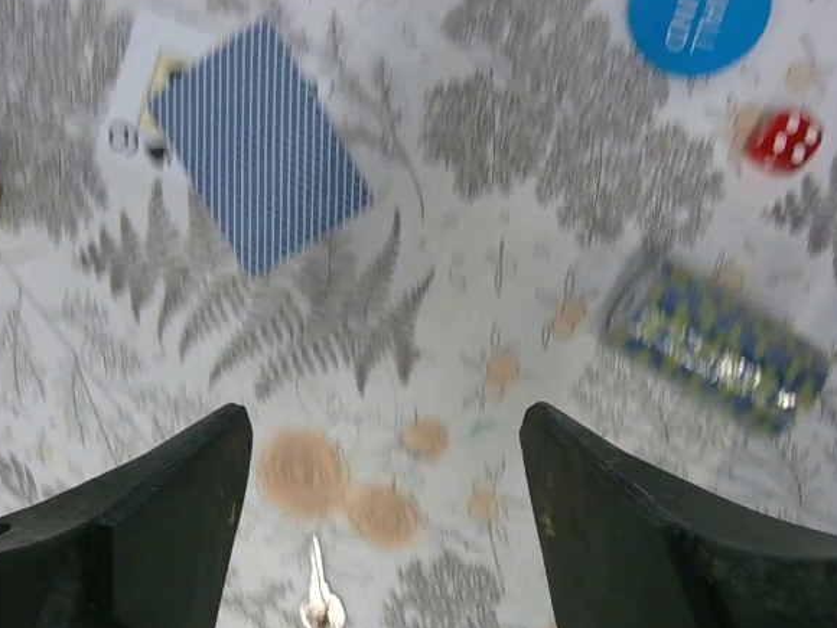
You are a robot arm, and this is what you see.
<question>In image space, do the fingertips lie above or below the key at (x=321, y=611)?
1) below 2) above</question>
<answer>2) above</answer>
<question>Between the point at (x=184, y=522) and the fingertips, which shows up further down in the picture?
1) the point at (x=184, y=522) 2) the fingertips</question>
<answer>1) the point at (x=184, y=522)</answer>
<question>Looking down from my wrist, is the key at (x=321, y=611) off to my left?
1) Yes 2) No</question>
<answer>1) Yes</answer>
